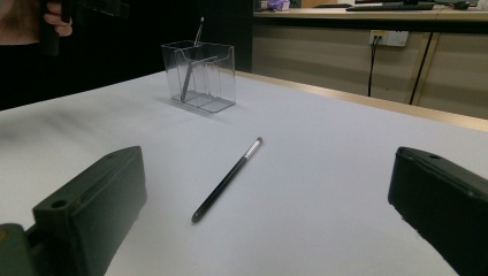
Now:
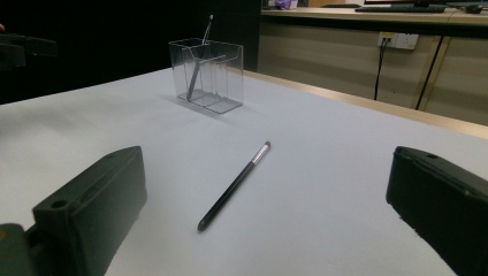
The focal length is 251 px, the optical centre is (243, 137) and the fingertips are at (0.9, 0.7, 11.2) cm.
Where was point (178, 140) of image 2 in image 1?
[173, 139]
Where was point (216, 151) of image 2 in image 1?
[210, 148]
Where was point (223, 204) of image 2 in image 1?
[217, 197]
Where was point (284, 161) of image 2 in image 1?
[276, 156]
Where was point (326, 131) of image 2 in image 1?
[318, 126]
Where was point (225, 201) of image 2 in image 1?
[219, 195]
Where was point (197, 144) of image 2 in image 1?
[191, 142]
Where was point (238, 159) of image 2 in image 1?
[232, 154]
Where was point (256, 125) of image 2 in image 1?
[248, 123]
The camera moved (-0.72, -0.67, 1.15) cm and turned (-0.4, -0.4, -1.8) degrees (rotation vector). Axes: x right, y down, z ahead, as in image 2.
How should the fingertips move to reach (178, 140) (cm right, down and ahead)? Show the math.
In image 1: (173, 139)
Lens distortion: small
Corrected for the turn = (173, 139) rotated by (0.4, 0.4, 1.8) degrees = (175, 135)
Parallax in y = 135 − 140 = -5 px, too small to triangulate
Depth by eye ≈ 34.1 cm
Right of the camera = (x − centre x) × depth / focal length = (178 − 243) × 34.1 / 251 = -8.8 cm
Down from the camera = (y − centre y) × depth / focal length = (140 − 137) × 34.1 / 251 = 0.4 cm
Offset = (right, down, depth) − fingertips = (-8.8, 0.4, 34.1) − (0.9, 0.7, 11.2) = (-9.7, -0.3, 22.9) cm
If I closed now, would that point be between the fingertips? no
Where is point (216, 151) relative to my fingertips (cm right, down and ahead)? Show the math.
In image 1: (210, 148)
Lens distortion: small
Corrected for the turn = (210, 148) rotated by (0.4, 0.4, 1.8) degrees = (211, 145)
Parallax in y = 145 − 151 = -6 px, too small to triangulate
Depth by eye ≈ 31.7 cm
Right of the camera = (x − centre x) × depth / focal length = (216 − 243) × 31.7 / 251 = -3.4 cm
Down from the camera = (y − centre y) × depth / focal length = (151 − 137) × 31.7 / 251 = 1.8 cm
Offset = (right, down, depth) − fingertips = (-3.4, 1.8, 31.7) − (0.9, 0.7, 11.2) = (-4.3, 1.1, 20.5) cm
If I closed now, would that point be between the fingertips? no
